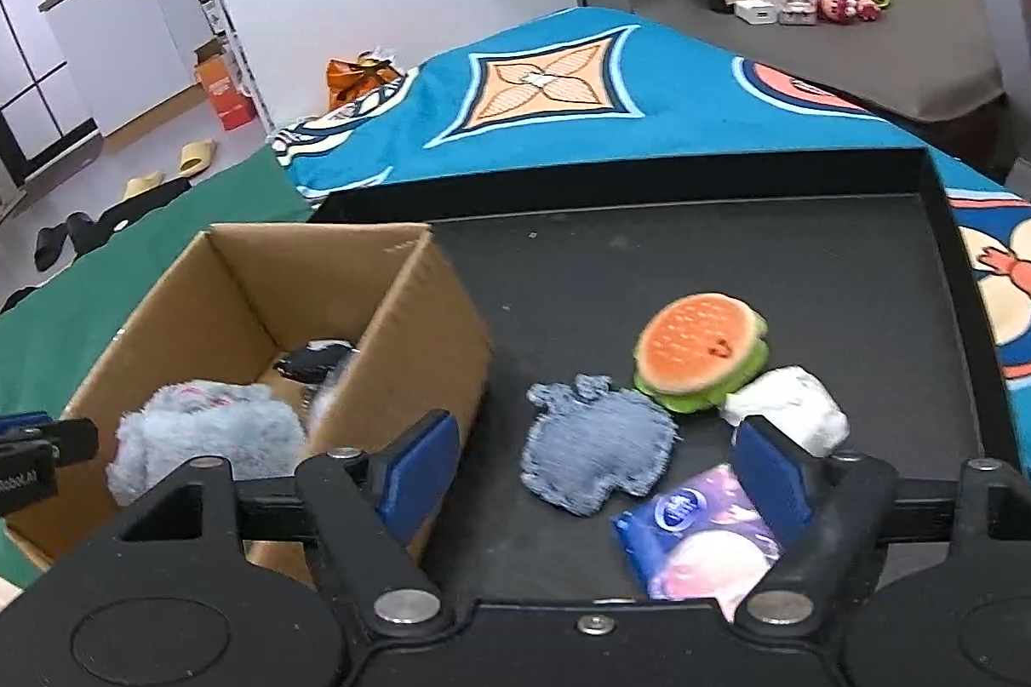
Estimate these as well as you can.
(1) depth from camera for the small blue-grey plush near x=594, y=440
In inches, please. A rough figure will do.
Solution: 10 in or so.
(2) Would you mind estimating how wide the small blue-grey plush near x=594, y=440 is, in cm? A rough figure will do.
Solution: Approximately 6 cm.
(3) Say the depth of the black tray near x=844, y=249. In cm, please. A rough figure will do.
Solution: Roughly 34 cm from the viewpoint.
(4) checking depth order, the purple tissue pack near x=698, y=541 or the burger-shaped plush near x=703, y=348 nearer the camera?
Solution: Pretty sure it's the purple tissue pack.
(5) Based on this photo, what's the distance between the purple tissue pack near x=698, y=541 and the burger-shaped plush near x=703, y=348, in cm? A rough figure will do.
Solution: approx 9 cm
